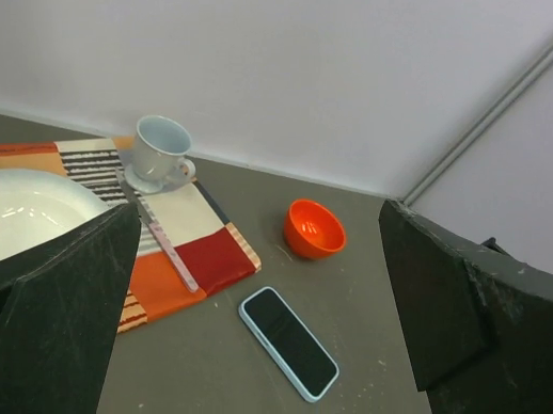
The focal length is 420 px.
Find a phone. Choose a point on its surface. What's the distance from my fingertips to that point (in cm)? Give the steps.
Where the fingertips would meet: at (257, 212), depth: about 14.9 cm
Phone: at (274, 323), depth: about 56.3 cm
Ahead = object depth - fingertip depth = 56.3 - 14.9 = 41.4 cm
Right of the fingertips: about 2.6 cm
Down from the fingertips: about 20.4 cm
Straight-line distance = sqrt(ahead^2 + right^2 + down^2) = sqrt(41.4^2 + 2.6^2 + 20.4^2) = 46.2 cm
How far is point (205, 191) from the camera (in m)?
0.681
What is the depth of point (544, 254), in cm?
81.0
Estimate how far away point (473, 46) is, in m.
0.821
